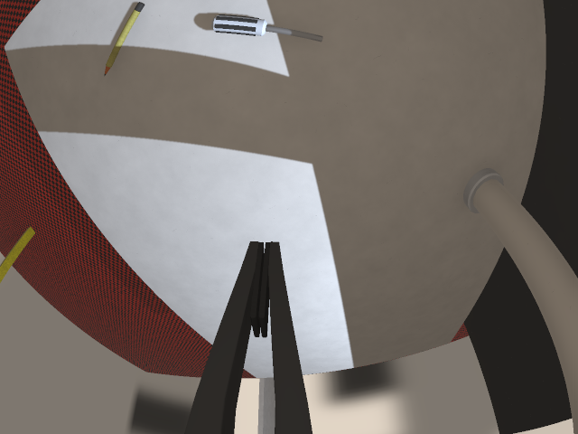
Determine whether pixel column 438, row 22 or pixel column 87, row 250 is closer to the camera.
pixel column 438, row 22
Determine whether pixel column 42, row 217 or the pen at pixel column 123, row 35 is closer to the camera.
pen at pixel column 123, row 35
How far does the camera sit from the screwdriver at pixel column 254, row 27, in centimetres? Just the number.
22.0
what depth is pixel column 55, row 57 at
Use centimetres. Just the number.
21.1
